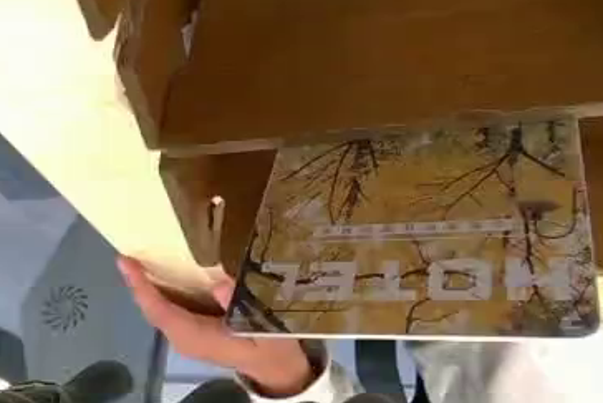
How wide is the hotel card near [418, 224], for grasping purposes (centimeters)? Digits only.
5.4
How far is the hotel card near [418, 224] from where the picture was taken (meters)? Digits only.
0.117
